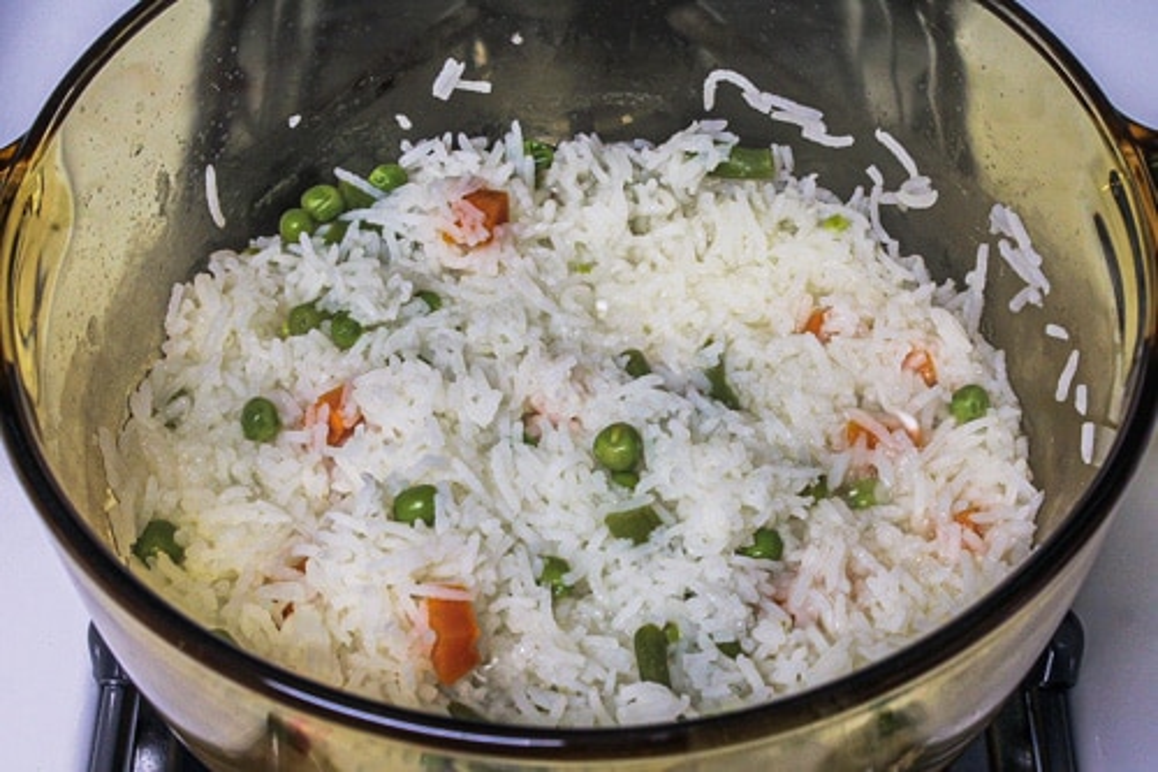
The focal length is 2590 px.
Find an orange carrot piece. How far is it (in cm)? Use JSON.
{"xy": [452, 638], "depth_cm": 56.1}
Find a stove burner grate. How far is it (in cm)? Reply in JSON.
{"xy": [992, 752], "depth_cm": 56.7}
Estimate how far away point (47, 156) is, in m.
0.564
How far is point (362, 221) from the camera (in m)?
0.656
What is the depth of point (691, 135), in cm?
66.8
